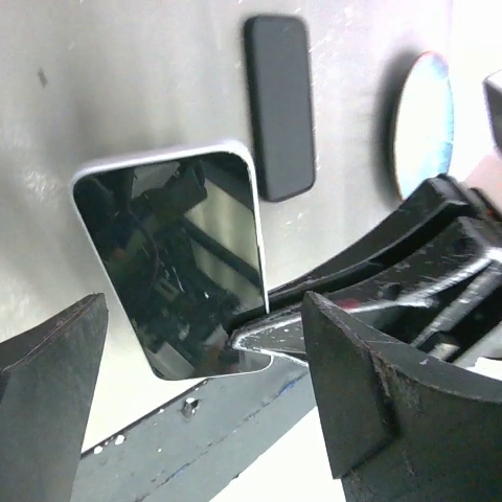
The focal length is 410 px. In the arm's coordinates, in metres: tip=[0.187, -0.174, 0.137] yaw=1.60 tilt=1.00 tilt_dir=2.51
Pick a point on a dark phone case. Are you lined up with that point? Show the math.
Dark phone case: pixel (276, 39)
Going straight down, the gripper lands at: (131, 284)
Error right in the picture ≈ 0.185 m
Error up in the picture ≈ 0.164 m
Picture right, in the arm's axes = (cos(yaw), sin(yaw)) = (cos(1.60), sin(1.60)) = (-0.029, 1.000)
Picture up, in the arm's axes = (-sin(yaw), cos(yaw)) = (-1.000, -0.029)
Move = error right × picture right + error up × picture up = 0.185 × (-0.029, 1.000) + 0.164 × (-1.000, -0.029) = (-0.169, 0.180) m
Goal = tip + move = (0.187, -0.174) + (-0.169, 0.180) = (0.018, 0.006) m
Distance to move = √((-0.169)² + 0.180²) = 0.247 m
Lined up (within 0.02 m)? 0.247 ≥ 0.02, so no
